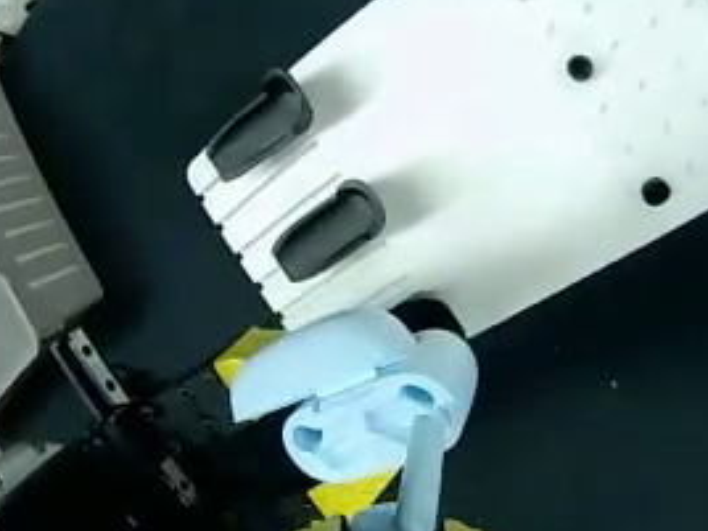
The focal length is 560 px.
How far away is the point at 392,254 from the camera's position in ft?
0.88

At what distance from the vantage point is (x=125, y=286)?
36.6 cm

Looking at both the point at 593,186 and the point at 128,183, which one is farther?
the point at 128,183

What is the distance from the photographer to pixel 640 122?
0.676ft

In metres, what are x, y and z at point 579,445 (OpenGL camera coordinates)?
(0.119, -0.094, -0.267)

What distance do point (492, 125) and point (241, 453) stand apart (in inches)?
6.59

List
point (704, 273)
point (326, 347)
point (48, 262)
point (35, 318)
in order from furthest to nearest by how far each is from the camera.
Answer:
point (48, 262) → point (35, 318) → point (704, 273) → point (326, 347)

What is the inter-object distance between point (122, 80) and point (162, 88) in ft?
0.12

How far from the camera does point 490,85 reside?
0.747 ft

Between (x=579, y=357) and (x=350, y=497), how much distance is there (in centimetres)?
15.6

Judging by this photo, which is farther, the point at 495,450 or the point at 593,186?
the point at 495,450

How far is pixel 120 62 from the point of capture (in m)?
0.31

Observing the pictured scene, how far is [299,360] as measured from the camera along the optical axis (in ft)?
0.37

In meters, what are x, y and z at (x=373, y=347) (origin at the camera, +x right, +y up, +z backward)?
(0.004, -0.016, -0.108)

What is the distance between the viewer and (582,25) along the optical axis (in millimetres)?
204

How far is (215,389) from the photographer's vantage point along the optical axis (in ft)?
0.49

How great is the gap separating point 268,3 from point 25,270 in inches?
8.91

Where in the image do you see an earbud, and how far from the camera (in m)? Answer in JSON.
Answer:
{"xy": [416, 490], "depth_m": 0.100}
